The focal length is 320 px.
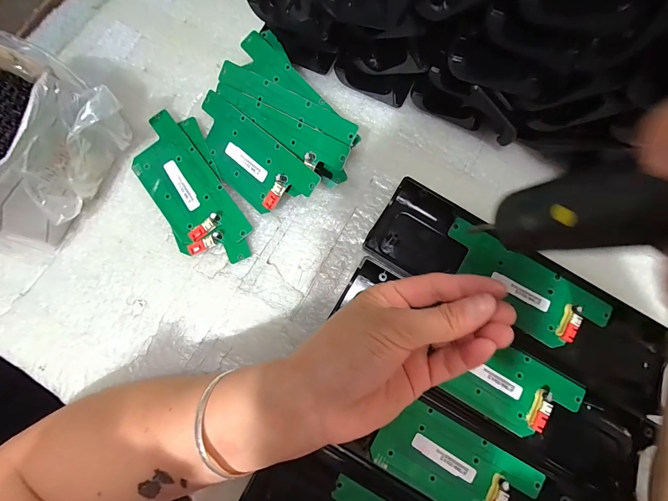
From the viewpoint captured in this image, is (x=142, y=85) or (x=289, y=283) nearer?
(x=289, y=283)

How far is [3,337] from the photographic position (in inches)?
10.29

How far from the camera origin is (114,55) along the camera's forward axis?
31.1 cm

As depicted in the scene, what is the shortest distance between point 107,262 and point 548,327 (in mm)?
364

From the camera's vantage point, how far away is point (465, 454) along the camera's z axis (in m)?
0.23

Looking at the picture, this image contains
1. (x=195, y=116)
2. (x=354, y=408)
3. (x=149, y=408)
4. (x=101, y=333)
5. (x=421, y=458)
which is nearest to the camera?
(x=354, y=408)

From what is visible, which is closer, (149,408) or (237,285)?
(149,408)

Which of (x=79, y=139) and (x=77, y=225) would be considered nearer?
(x=79, y=139)

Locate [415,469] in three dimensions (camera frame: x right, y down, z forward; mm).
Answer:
(58, 158, 234)

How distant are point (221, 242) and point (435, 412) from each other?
8.42 inches

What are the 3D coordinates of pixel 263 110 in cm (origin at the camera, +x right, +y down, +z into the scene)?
(-5.8, -11.5, 26.8)

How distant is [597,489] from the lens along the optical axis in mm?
236

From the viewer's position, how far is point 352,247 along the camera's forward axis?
0.911 feet

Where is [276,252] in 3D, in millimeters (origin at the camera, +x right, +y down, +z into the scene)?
(-49, 2, 275)

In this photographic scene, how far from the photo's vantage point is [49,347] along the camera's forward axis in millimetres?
258

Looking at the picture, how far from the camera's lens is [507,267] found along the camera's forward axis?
0.862 feet

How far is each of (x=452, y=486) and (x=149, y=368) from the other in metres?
0.24

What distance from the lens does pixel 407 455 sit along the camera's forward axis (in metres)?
0.23

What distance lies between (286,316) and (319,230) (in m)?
0.08

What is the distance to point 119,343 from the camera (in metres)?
0.26

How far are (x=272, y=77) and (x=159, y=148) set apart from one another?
0.12m

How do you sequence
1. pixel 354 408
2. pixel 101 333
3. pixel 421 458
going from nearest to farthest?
pixel 354 408 < pixel 421 458 < pixel 101 333

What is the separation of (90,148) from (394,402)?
29.4cm
